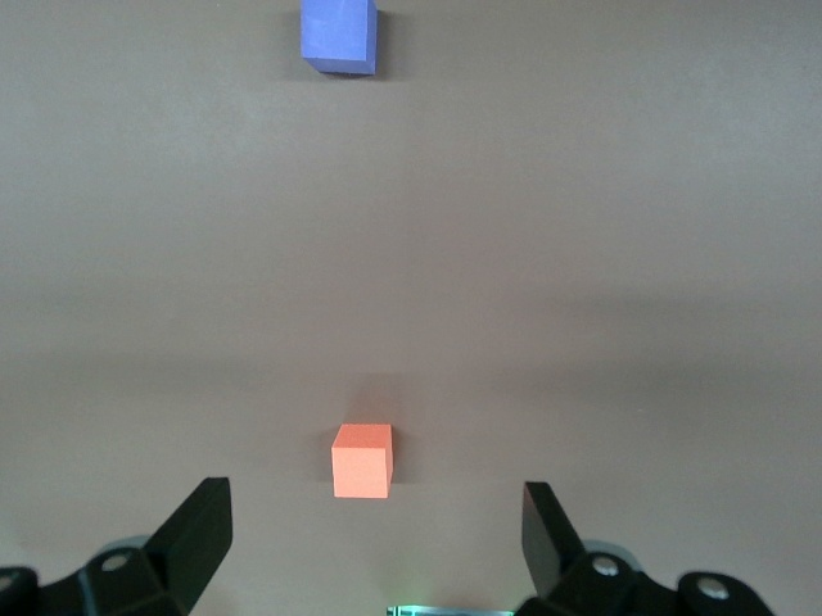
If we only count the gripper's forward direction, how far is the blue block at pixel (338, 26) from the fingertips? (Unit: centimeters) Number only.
30.9
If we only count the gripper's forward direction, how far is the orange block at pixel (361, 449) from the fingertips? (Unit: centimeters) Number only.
37.4
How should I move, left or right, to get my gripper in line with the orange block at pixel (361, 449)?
left
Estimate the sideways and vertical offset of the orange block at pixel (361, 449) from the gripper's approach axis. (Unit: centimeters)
left 4.4; down 14.0
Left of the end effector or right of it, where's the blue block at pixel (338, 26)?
left
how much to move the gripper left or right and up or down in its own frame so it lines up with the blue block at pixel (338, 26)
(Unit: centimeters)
left 5.4; up 27.8
